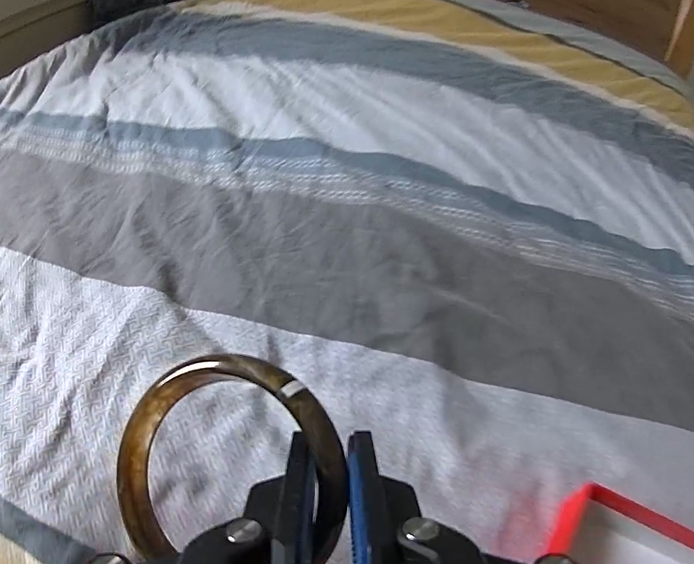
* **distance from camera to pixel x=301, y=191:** 0.414m
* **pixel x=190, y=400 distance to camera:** 0.247m
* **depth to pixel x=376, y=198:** 0.413m
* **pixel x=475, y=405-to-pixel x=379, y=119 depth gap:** 0.288m
